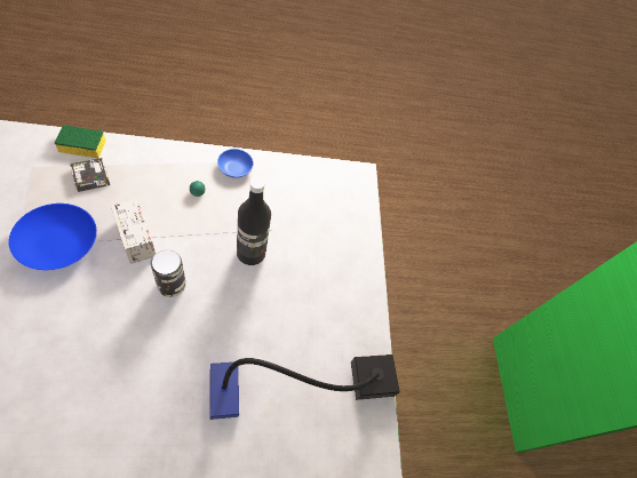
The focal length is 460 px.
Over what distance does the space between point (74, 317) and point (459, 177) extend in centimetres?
221.0

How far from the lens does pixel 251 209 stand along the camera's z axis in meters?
1.011

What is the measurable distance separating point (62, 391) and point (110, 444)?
6.00 inches

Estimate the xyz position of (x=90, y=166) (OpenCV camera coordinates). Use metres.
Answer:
(-0.597, -0.191, 1.234)

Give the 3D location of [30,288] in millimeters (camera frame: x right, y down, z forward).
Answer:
(-655, 113, 1074)

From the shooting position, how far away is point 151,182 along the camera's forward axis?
127.1cm

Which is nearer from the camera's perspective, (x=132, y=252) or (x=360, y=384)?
(x=360, y=384)

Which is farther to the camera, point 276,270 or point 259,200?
point 276,270

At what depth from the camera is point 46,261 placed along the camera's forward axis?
3.623 ft

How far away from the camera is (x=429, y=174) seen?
267.1cm

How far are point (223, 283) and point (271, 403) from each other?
0.315 metres

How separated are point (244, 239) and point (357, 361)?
389 mm

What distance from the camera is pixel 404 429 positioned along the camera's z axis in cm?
191.4

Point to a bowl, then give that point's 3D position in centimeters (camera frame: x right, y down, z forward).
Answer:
(235,162), at (-24.2, -22.1, 134.7)

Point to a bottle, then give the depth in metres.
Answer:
(253, 225), 1.034 metres

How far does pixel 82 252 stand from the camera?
1121 mm

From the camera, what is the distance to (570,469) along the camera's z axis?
193.9 cm

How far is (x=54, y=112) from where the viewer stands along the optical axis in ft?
8.016

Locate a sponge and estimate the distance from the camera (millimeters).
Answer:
(80,141), 1255 millimeters

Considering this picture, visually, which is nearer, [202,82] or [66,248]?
[66,248]
